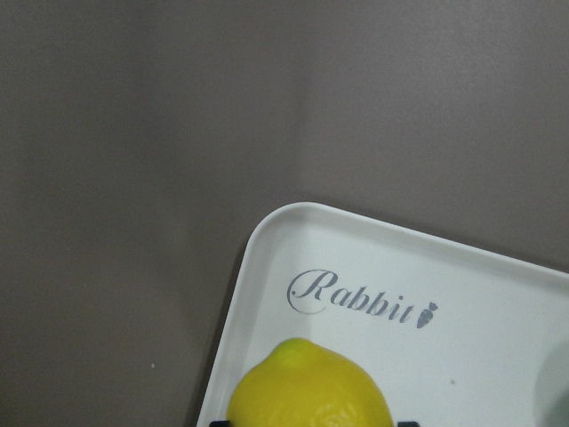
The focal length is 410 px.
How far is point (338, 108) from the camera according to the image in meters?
0.251

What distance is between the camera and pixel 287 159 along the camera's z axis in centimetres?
24.8

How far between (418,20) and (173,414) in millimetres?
278

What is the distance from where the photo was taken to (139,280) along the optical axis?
0.242 metres

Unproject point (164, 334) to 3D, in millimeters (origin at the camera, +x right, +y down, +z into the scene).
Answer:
(-70, 69, 241)

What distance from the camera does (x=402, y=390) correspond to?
0.784 feet

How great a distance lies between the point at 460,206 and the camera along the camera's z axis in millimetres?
251

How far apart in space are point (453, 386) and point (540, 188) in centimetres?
13.1

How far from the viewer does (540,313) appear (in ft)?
0.806

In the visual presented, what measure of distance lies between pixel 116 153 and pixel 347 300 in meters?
0.161

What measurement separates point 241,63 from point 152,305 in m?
0.153

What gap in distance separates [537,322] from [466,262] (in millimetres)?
56

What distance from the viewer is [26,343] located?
23.8 cm

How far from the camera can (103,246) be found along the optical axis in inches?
9.52

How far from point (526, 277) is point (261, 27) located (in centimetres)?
21.8

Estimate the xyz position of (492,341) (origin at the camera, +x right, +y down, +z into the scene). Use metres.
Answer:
(0.123, 0.074, 0.243)

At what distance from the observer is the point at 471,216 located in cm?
25.1

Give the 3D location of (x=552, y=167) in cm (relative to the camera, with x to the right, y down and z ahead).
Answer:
(16.5, -3.0, 25.4)
